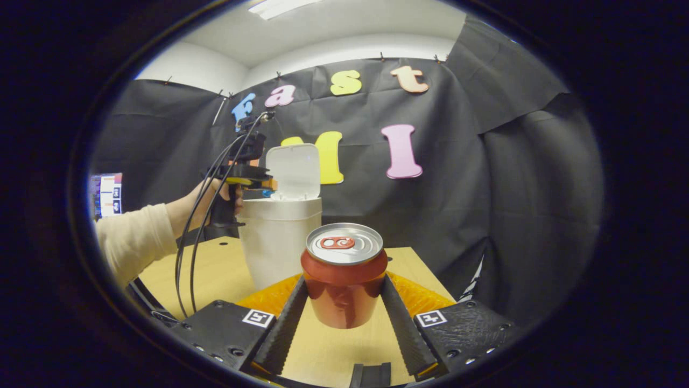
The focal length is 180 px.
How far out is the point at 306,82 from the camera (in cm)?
89.2

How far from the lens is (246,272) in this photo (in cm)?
49.2

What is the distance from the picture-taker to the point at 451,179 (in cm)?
70.2

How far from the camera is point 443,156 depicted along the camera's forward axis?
0.705 m

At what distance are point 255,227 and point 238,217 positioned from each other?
6.0 centimetres

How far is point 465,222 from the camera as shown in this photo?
688 millimetres

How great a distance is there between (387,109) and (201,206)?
0.920 meters

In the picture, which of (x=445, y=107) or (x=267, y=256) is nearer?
(x=267, y=256)

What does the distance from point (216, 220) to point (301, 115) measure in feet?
2.935

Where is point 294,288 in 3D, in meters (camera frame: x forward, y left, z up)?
(0.104, 0.038, -0.073)

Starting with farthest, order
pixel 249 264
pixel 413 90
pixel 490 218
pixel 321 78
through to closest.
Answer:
pixel 321 78 > pixel 413 90 > pixel 490 218 > pixel 249 264

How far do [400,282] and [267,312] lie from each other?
97 millimetres

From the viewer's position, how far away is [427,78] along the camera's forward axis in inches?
27.17

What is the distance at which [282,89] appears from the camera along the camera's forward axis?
0.930m

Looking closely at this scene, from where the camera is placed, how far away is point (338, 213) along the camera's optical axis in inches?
32.74

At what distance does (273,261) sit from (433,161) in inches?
30.58

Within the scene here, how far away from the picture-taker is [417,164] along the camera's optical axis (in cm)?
73.1

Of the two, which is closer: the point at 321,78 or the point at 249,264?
the point at 249,264

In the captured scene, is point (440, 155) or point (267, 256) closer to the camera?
point (267, 256)

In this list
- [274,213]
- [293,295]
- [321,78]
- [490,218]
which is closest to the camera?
[293,295]

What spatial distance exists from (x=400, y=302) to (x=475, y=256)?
3.046ft

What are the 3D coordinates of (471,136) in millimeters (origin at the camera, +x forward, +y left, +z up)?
(653, -636, 361)

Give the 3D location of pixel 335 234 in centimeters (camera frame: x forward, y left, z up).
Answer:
(11.9, 0.8, -2.9)
